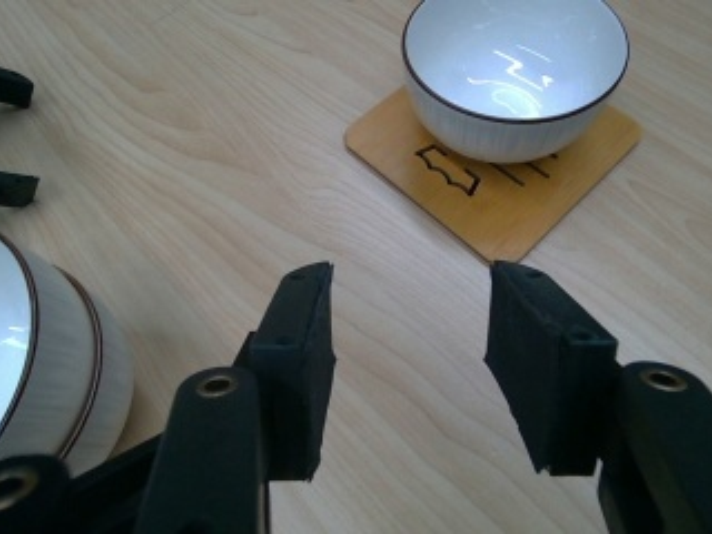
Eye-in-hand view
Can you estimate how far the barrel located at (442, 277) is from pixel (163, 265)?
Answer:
I can't see the barrel here.
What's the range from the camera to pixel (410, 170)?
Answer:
11.8 inches
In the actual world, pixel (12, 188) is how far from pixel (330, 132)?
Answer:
7.8 inches
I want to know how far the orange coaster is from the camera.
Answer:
11.2 inches
